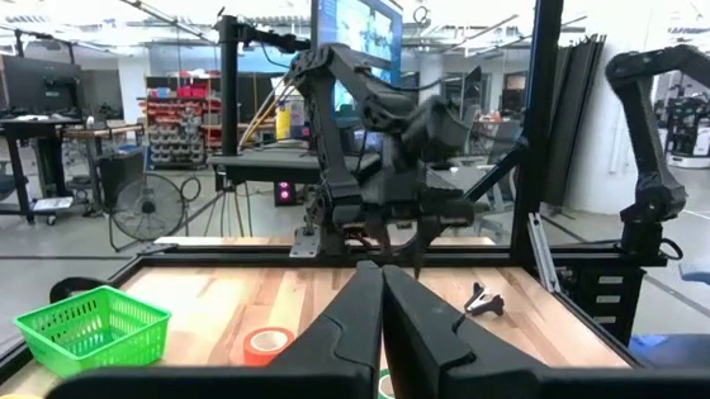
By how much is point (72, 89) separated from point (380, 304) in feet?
14.838

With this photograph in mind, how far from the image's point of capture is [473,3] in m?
4.203

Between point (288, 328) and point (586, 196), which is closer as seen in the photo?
point (288, 328)

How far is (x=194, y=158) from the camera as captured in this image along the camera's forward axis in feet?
14.270

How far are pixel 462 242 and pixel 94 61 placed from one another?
4.955 meters

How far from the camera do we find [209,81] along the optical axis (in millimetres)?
4367

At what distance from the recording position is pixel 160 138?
13.945 feet

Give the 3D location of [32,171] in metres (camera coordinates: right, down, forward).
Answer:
(-2.923, -0.253, 3.601)

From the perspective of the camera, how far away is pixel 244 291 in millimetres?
651

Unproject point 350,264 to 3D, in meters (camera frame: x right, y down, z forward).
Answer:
(-0.009, 0.118, 0.745)

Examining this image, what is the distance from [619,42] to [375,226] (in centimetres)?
414.6

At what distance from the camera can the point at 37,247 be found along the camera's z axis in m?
2.932

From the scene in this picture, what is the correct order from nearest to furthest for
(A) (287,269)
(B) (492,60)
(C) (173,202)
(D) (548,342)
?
(D) (548,342) → (A) (287,269) → (C) (173,202) → (B) (492,60)

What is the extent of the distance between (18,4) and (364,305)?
5.533 m

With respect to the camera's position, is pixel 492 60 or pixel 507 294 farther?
pixel 492 60

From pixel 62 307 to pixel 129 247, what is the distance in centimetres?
281.6

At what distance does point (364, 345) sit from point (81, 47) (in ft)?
17.847

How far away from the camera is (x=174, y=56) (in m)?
4.446

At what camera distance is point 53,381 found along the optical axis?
439 millimetres

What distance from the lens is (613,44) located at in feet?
12.311

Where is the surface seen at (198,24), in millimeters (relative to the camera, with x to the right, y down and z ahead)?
(-1646, -1835, 4282)

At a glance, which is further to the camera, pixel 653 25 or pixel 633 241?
pixel 653 25

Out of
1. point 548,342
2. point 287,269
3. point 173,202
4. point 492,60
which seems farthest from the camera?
point 492,60
